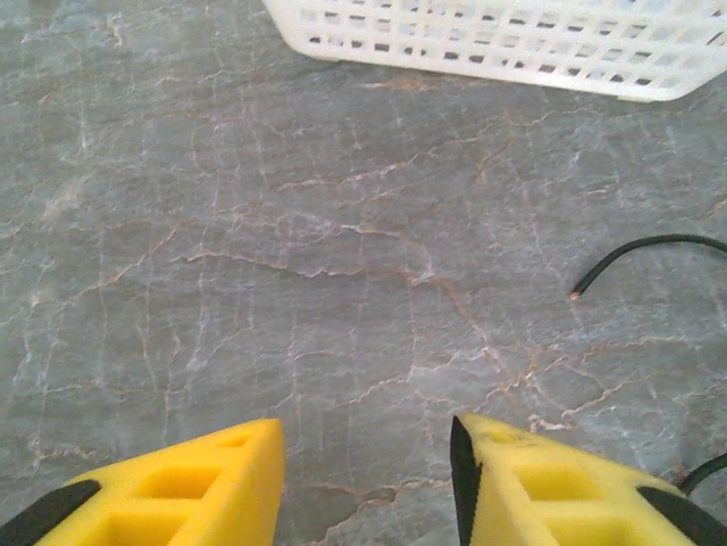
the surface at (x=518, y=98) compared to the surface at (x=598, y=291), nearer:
The surface at (x=598, y=291)
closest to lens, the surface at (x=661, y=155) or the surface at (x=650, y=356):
The surface at (x=650, y=356)
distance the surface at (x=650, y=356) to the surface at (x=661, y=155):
9.7 centimetres
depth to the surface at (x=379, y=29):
18.5 centimetres
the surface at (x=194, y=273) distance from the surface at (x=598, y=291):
16.0 centimetres
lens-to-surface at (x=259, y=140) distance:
20.3 centimetres
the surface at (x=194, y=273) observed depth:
17.7 centimetres
